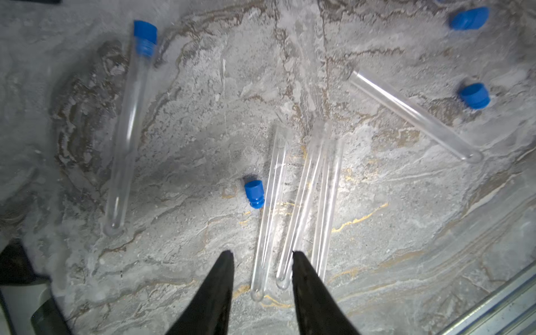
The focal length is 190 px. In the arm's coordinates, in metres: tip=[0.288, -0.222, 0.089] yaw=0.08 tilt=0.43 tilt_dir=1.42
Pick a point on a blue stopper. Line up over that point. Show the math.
Blue stopper: at (254, 186)
Going straight down, the gripper lands at: (256, 212)
Gap right in the image ≈ -0.002 m
Gap up in the image ≈ 0.024 m
Image right, in the arm's axes = (cos(yaw), sin(yaw)) = (cos(0.08), sin(0.08)) = (0.997, 0.080)
Image up, in the arm's axes = (-sin(yaw), cos(yaw)) = (-0.080, 0.997)
Move = gap right × image right + gap up × image up = -0.002 × (0.997, 0.080) + 0.024 × (-0.080, 0.997) = (-0.004, 0.024) m
Goal = tip + move = (0.288, -0.222) + (-0.004, 0.024) = (0.284, -0.198) m
Length of the move = √((-0.004)² + 0.024²) = 0.024 m
Lined up before the move (within 0.02 m)? 0.024 ≥ 0.02, so no
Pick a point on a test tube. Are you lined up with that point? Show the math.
Test tube: at (361, 77)
Going straight down, the gripper lands at: (256, 212)
Gap right in the image ≈ 0.097 m
Gap up in the image ≈ 0.115 m
Image right, in the arm's axes = (cos(yaw), sin(yaw)) = (cos(0.08), sin(0.08)) = (0.997, 0.080)
Image up, in the arm's axes = (-sin(yaw), cos(yaw)) = (-0.080, 0.997)
Move = gap right × image right + gap up × image up = 0.097 × (0.997, 0.080) + 0.115 × (-0.080, 0.997) = (0.088, 0.122) m
Goal = tip + move = (0.288, -0.222) + (0.088, 0.122) = (0.376, -0.100) m
Length of the move = √(0.088² + 0.122²) = 0.150 m
Lined up (within 0.02 m)? 0.150 ≥ 0.02, so no
